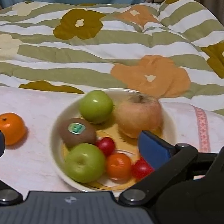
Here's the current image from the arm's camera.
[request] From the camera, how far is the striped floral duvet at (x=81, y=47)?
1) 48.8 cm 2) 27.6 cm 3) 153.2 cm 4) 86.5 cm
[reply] 4)
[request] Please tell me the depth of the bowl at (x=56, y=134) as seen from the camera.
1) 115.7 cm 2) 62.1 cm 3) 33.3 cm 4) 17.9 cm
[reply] 3)
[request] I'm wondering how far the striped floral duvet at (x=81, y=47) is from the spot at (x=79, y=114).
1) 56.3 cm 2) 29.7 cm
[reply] 1)
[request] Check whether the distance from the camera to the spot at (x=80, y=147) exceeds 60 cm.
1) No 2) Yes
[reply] 1)
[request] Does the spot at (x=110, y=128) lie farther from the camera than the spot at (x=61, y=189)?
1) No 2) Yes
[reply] 2)
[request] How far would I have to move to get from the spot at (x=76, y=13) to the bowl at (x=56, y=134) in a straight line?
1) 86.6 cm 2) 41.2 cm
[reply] 1)
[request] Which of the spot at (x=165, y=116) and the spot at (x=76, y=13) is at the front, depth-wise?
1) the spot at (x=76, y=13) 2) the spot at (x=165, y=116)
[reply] 2)
